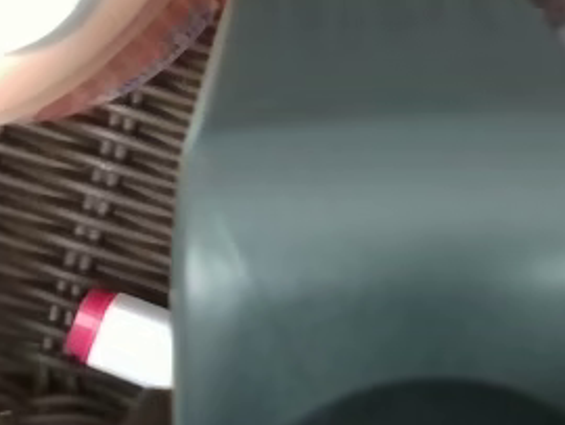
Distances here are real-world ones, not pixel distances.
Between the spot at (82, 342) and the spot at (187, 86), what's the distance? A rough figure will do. ~5 cm
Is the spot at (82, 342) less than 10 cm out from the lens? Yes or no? no
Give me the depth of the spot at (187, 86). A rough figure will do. ~26 cm
